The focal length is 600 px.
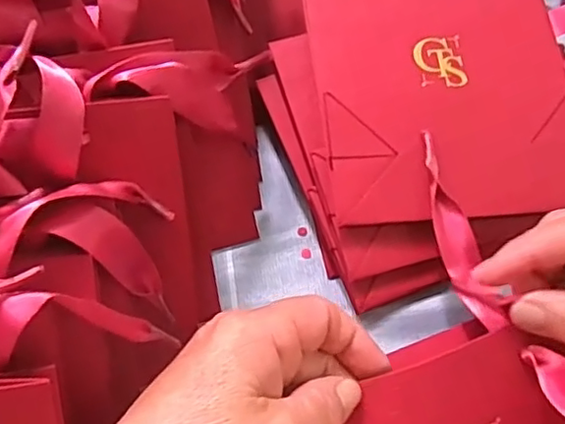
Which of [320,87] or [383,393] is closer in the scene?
[383,393]

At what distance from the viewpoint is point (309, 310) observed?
0.769ft

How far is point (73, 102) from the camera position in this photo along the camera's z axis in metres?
0.240

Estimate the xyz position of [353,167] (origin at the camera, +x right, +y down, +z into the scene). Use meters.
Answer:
(0.035, -0.022, 0.305)

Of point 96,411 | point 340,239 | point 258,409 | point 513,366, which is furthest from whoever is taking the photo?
point 340,239

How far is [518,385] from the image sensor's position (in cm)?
26.4

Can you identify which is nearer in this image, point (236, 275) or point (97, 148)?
point (97, 148)

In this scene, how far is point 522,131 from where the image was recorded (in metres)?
0.317

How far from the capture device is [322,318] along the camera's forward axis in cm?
23.7

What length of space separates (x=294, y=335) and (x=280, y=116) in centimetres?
14.4

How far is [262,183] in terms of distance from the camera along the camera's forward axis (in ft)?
1.114

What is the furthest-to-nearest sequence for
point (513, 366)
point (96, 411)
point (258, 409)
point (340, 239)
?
point (340, 239), point (513, 366), point (96, 411), point (258, 409)

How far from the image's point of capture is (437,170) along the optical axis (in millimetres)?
301

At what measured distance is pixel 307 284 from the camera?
0.318 m

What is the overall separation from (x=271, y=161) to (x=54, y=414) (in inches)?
7.22

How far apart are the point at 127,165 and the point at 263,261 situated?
0.324 feet

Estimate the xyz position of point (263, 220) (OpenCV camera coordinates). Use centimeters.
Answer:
(-1.0, 0.5, 32.9)

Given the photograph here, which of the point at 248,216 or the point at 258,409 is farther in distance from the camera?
the point at 248,216

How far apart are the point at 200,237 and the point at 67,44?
109mm

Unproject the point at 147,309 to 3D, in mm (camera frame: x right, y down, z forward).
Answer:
(-60, 44, 267)

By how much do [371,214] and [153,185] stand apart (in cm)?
11.1

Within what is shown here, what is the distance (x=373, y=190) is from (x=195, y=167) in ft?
0.296

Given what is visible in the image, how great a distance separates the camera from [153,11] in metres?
0.275
